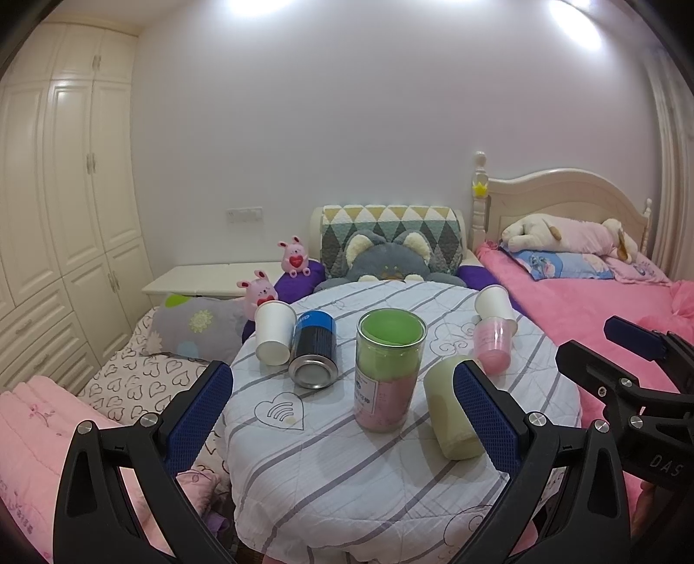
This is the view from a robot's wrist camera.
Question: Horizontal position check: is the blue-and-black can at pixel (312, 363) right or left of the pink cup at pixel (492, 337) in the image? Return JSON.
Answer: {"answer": "left"}

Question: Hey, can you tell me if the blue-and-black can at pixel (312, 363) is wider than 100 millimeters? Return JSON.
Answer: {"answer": false}

